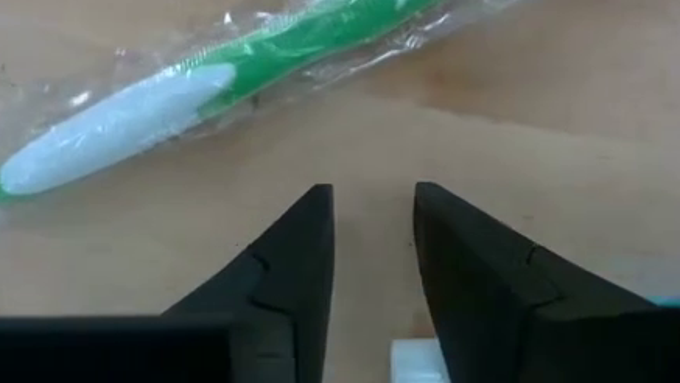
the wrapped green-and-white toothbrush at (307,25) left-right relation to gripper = Left
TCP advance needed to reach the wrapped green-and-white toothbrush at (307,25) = 1 centimeter
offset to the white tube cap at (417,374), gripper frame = 1 centimeter right / 3 centimeters down / 1 centimeter back
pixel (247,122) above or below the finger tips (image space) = Above
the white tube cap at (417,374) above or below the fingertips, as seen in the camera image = Below
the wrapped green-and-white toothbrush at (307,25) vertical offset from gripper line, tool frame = 4 centimeters up
